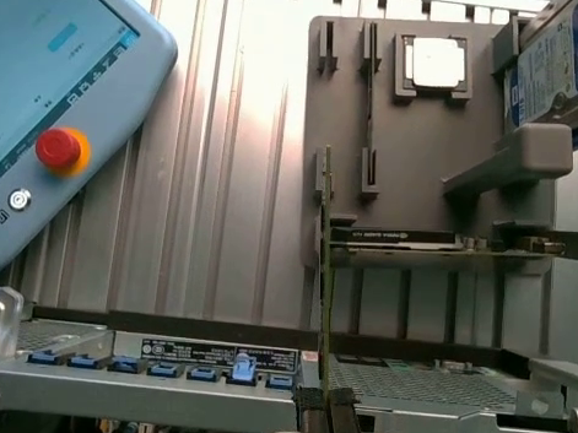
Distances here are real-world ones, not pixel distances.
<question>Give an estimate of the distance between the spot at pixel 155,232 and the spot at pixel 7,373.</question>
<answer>18.8 cm</answer>
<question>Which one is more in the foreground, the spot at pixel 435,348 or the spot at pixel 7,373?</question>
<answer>the spot at pixel 7,373</answer>
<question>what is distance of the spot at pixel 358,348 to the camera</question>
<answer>37.9 cm</answer>
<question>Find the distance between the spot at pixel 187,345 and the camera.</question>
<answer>37.7 cm</answer>
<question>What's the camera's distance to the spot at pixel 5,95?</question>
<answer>38.4 cm</answer>
